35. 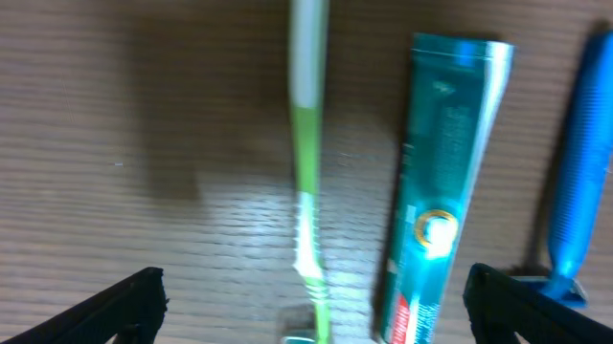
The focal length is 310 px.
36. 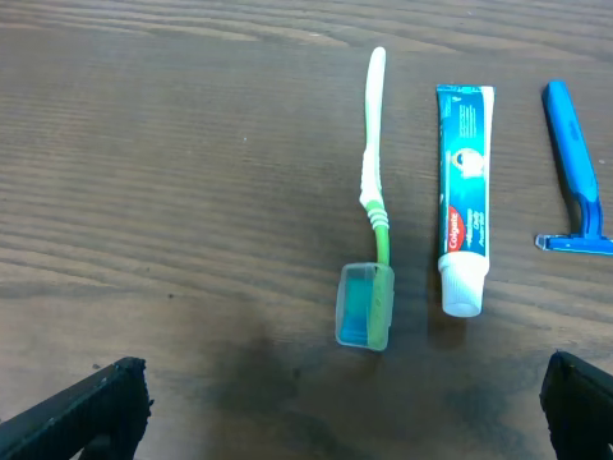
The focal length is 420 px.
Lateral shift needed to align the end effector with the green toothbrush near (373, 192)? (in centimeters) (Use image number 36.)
2.0 cm right
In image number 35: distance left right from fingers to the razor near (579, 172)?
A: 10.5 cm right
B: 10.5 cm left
A
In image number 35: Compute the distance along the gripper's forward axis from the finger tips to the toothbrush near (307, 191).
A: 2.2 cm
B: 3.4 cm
B
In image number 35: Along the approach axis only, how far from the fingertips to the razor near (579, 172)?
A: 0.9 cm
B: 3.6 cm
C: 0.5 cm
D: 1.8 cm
B
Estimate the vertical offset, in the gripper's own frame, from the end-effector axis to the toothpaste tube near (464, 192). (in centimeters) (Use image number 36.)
0.2 cm up
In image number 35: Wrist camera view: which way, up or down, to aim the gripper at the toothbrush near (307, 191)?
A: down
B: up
B
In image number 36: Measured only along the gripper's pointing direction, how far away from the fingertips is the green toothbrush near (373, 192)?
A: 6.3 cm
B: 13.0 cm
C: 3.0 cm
B
